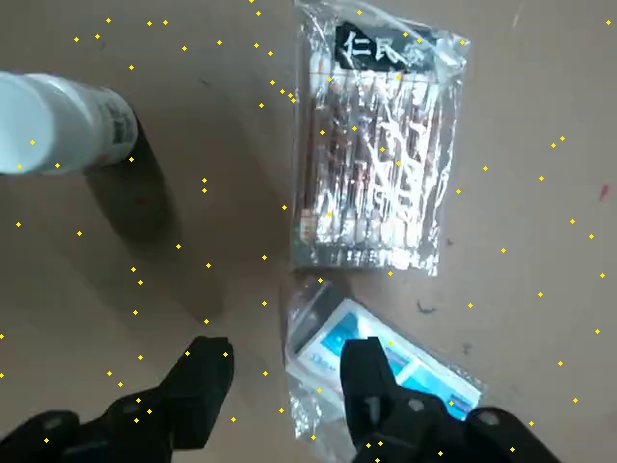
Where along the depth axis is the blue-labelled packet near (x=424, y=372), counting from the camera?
20.2 centimeters
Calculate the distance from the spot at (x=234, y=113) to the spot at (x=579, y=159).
16.3 centimeters
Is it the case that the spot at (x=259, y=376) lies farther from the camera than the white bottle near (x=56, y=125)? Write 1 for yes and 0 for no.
1
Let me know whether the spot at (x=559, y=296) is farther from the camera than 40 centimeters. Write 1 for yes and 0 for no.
0
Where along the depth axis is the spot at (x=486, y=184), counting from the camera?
17.7 centimeters
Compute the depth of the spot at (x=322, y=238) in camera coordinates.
18.0 centimeters
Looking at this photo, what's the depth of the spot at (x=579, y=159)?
17.5 centimeters
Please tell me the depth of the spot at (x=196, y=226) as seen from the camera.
17.6 centimeters
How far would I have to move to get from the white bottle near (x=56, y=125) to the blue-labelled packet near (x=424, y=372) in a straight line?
19.7 centimeters
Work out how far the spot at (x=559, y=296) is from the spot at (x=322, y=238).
12.9 centimeters
